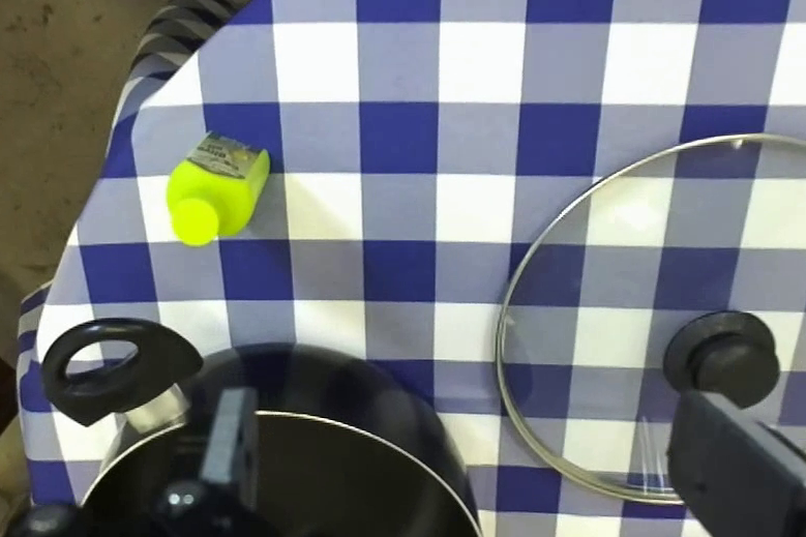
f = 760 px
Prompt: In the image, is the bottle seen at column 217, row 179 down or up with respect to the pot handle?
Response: up

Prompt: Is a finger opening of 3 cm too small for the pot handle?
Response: yes

